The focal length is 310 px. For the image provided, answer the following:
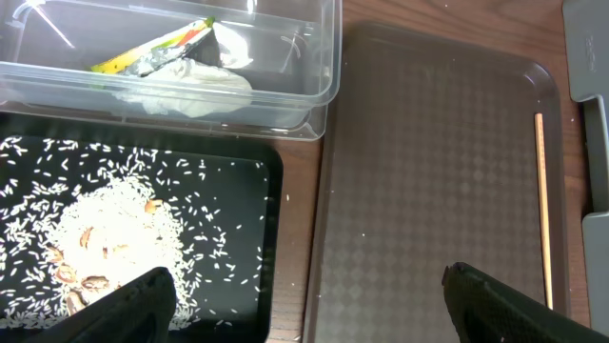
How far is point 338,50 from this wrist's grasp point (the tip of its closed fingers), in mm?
199

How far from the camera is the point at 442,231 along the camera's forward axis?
345mm

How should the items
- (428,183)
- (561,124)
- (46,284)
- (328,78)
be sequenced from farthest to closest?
(561,124) > (428,183) > (46,284) > (328,78)

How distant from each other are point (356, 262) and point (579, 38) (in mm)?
430

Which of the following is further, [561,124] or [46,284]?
[561,124]

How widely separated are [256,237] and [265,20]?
0.24 metres

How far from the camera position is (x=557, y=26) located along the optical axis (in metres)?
0.43

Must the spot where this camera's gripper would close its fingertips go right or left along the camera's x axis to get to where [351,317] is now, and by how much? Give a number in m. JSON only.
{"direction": "right", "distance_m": 0.046}

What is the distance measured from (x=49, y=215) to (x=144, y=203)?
8.1 centimetres

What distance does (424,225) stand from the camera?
13.50 inches

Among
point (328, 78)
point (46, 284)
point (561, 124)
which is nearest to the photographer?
point (328, 78)

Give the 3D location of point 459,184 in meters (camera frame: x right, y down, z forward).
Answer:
(0.178, 0.014, 0.359)

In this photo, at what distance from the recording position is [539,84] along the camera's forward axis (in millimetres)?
402

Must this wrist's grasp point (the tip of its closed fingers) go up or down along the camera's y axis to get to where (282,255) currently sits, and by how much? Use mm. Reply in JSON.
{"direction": "down", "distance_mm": 50}

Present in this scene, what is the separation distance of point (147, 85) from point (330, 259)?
8.93 inches

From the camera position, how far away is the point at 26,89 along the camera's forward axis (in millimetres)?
250

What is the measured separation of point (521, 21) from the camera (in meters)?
0.42

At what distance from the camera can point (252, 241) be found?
1.006 feet

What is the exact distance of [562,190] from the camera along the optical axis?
0.38 metres

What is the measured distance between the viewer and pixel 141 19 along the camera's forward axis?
0.32 metres

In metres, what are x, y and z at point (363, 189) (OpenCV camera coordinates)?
(0.062, 0.018, 0.337)

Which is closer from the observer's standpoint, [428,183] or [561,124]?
[428,183]

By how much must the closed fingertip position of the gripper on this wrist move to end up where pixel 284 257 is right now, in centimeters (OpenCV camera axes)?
(-2.2, 5.2, 21.5)

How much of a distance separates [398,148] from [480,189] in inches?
4.39

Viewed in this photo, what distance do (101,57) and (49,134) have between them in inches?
3.57

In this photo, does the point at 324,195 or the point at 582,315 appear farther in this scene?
the point at 582,315

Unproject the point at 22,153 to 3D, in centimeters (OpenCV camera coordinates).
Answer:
(-26.3, -1.7, 28.3)
